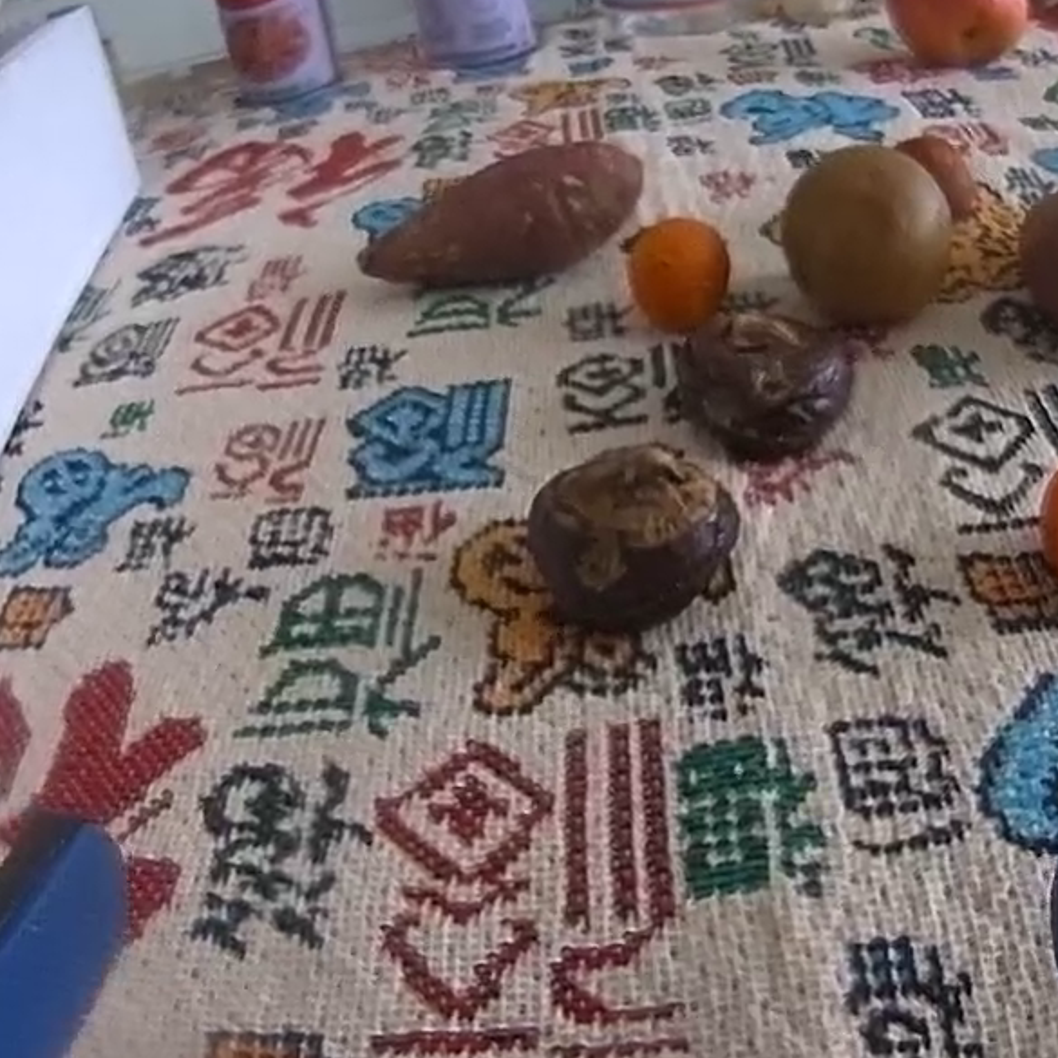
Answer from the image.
If the photo were rotated 90 degrees clockwise, which would be further right: the green-brown round fruit at (x=863, y=228) or the dark brown wrinkled fruit at (x=632, y=530)? Format: JSON
Answer: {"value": "the green-brown round fruit"}
Suppose the green-brown round fruit at (x=863, y=228) and the dark brown wrinkled fruit at (x=632, y=530) swapped spots. In the image, which side of the green-brown round fruit at (x=863, y=228) would the dark brown wrinkled fruit at (x=632, y=530) then be on: left or right? Format: JSON
Answer: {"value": "right"}
In a photo editor, should I drag the green-brown round fruit at (x=863, y=228) left or right to bring it horizontally closer to the dark brown wrinkled fruit at (x=632, y=530)? Format: JSON
Answer: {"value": "left"}
